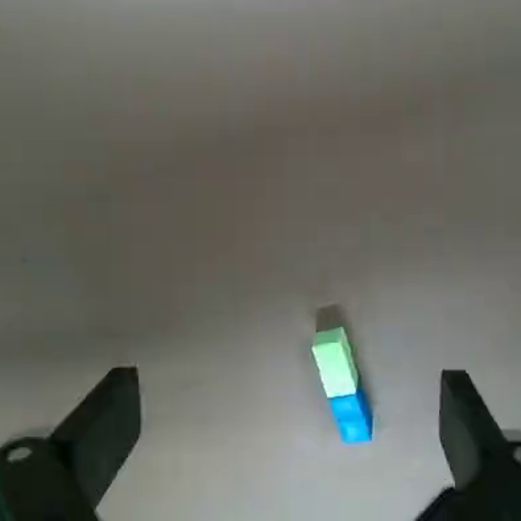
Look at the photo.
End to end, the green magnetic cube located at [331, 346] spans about 43 mm.
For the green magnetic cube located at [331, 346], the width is 23 mm.
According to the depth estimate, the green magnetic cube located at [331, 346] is 332 mm from the camera.
